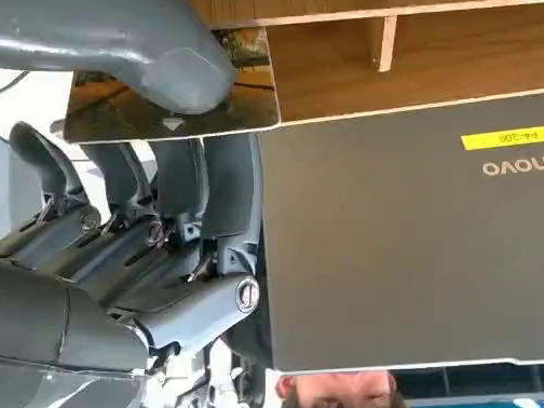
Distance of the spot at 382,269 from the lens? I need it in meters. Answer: approximately 0.302 m
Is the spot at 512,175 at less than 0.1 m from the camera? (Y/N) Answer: N
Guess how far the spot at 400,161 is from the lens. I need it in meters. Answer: approximately 0.339 m
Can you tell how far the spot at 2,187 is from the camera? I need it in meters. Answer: approximately 1.229 m
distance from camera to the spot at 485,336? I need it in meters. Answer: approximately 0.276 m
